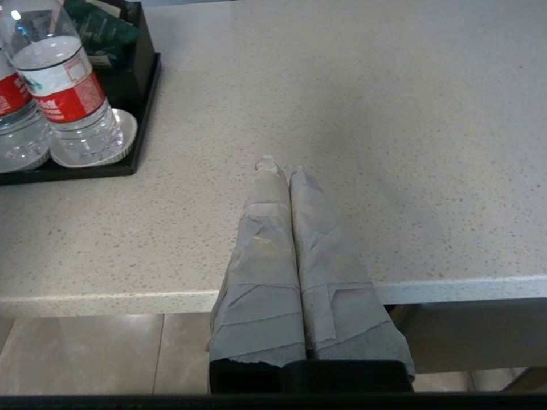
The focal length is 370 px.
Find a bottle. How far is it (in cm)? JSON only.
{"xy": [37, 32], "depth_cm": 29.9}
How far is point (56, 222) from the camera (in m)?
0.322
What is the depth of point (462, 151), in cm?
35.8
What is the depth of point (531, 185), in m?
0.328
